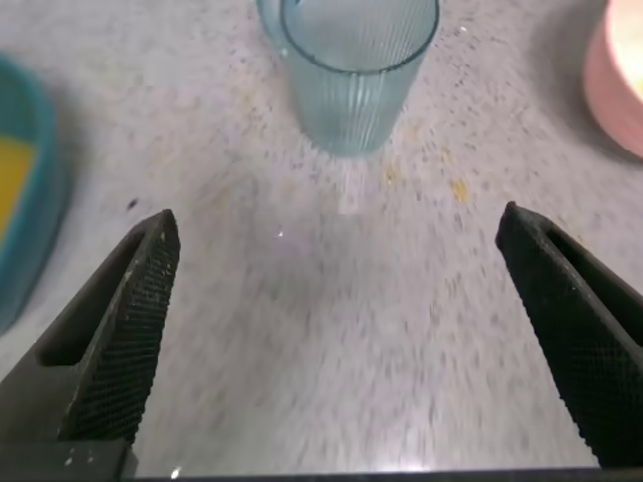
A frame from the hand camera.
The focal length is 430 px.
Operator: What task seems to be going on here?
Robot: Possibly picking up a cup
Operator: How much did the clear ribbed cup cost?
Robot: Can't tell from the photo.
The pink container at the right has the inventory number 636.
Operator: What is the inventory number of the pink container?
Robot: The pink container's inventory number is 636.
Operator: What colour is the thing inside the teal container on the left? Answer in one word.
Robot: Yellow
Operator: How far would I have to move to get from the dark teal tray at (14, 159) to point (591, 147) in a straight line? Use cm. No need to be exact.
Robot: 43 centimetres
